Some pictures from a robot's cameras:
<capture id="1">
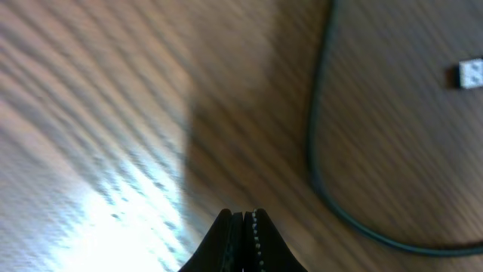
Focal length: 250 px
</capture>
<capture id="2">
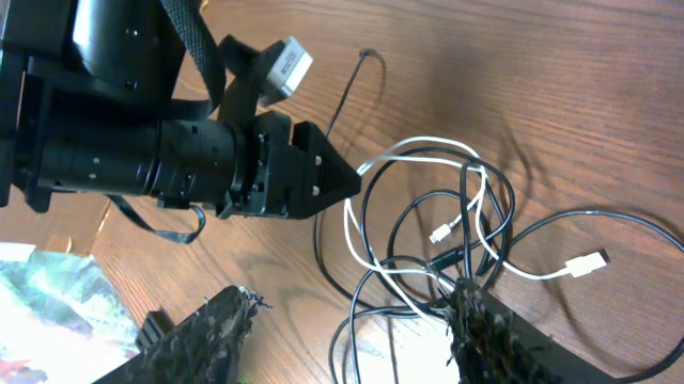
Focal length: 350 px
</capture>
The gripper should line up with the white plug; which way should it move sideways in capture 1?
right
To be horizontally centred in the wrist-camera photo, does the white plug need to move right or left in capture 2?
left
